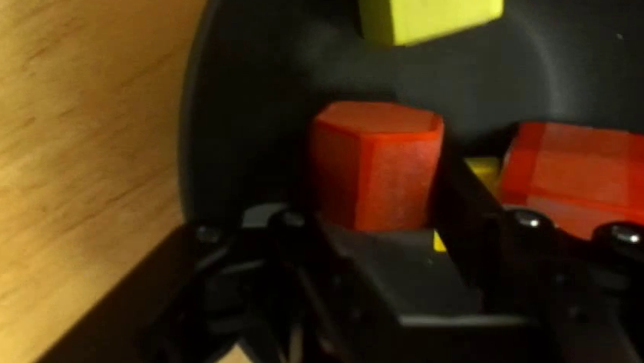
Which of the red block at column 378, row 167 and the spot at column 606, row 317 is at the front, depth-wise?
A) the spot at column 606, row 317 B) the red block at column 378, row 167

A) the spot at column 606, row 317

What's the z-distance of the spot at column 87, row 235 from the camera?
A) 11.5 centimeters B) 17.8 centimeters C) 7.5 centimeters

B) 17.8 centimeters

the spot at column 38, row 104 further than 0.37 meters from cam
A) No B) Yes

A) No

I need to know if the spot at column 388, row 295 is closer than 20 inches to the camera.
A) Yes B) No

A) Yes

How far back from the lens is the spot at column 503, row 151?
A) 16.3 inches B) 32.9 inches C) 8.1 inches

C) 8.1 inches

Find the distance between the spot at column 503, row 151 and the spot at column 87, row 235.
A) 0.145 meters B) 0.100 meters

A) 0.145 meters

